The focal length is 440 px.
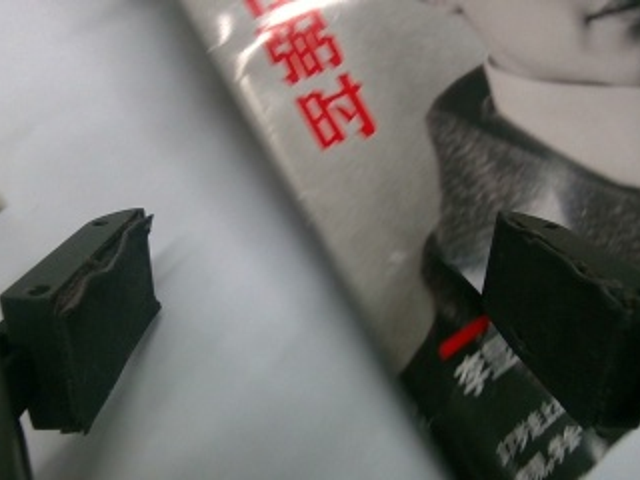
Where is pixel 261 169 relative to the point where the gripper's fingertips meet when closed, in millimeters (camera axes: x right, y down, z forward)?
(-19, -22, 12)

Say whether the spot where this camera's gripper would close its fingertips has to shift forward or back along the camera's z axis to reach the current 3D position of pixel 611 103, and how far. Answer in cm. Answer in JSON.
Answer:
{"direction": "forward", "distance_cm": 2.0}

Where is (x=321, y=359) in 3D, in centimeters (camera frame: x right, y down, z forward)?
(0.0, 2.8, 10.3)

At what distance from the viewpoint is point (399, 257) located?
10.4 cm

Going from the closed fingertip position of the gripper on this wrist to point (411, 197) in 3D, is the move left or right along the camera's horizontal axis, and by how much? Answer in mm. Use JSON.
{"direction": "right", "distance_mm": 20}

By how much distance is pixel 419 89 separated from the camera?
116 millimetres

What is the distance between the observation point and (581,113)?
128mm

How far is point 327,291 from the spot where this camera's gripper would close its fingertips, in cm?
1.1

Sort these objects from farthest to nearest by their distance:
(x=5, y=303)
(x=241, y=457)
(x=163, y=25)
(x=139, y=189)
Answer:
(x=163, y=25) → (x=139, y=189) → (x=241, y=457) → (x=5, y=303)

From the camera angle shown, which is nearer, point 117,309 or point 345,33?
point 117,309

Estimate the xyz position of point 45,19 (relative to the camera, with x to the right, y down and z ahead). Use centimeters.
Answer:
(-8.8, -7.0, 13.1)

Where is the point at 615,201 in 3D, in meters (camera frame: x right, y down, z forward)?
(0.074, -0.010, 0.113)

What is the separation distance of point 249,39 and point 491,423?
0.109 meters

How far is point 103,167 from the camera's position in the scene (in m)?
0.113

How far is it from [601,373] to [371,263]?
0.049 m

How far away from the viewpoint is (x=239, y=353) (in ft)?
0.326

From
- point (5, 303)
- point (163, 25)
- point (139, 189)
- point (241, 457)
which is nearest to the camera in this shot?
point (5, 303)

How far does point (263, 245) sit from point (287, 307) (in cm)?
1.8

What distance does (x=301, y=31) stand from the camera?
0.113m

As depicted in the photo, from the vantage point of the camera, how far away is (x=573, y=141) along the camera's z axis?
4.91 inches

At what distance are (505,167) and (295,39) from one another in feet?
0.204

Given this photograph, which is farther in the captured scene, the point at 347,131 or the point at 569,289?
the point at 347,131

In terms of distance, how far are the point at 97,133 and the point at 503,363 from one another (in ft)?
0.389

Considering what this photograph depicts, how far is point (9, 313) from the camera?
58 mm

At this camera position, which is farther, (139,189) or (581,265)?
(139,189)

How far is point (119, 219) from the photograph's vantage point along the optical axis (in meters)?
0.084
